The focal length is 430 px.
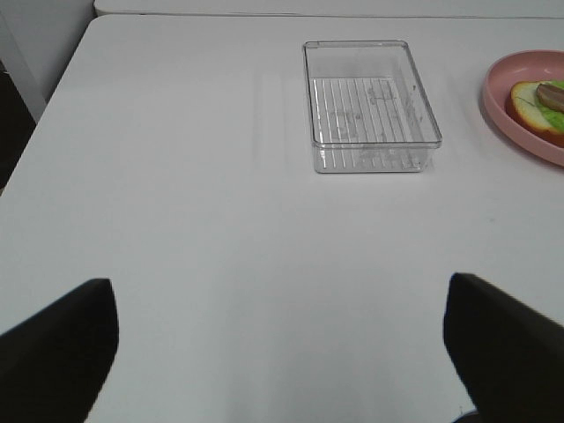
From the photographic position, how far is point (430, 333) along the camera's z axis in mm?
364

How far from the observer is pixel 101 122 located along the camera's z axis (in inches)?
20.61

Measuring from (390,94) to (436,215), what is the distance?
0.642 feet

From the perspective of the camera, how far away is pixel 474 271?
1.320 ft

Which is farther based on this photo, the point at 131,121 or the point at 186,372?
the point at 131,121

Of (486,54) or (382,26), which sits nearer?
(486,54)

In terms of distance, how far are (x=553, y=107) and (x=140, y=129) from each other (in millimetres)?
484

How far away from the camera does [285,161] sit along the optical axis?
488mm

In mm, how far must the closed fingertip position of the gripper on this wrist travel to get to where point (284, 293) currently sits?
271

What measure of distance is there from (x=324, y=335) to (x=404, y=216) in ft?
0.500

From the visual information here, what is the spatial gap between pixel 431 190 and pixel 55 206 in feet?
1.274

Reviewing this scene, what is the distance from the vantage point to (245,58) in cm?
61.4

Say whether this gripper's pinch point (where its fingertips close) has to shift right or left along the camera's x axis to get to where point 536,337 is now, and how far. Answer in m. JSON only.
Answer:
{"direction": "right", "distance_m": 0.049}

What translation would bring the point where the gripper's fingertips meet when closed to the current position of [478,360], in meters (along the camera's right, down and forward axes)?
(0.047, 0.008, -0.017)

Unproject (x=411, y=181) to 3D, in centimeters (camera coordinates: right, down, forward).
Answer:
(14.3, -1.2, 47.4)

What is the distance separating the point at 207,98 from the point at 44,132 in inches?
7.63

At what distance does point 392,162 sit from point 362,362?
216 millimetres

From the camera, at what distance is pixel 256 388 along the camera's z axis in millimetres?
334

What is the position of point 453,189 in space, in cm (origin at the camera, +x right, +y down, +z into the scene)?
(18.5, -0.3, 46.7)

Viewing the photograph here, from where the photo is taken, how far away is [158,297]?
381 mm

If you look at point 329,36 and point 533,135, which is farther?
point 329,36

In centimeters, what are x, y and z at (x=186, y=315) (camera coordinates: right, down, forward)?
(-8.0, 10.5, 37.1)

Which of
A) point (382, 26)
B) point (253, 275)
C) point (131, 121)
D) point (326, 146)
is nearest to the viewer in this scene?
point (253, 275)

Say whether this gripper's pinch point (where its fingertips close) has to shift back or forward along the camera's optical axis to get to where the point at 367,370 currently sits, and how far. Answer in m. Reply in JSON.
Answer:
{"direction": "forward", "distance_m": 0.224}

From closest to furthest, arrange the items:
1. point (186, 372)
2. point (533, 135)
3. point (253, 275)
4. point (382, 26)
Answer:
point (186, 372)
point (253, 275)
point (533, 135)
point (382, 26)

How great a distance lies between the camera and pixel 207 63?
603 millimetres

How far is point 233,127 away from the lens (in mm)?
523
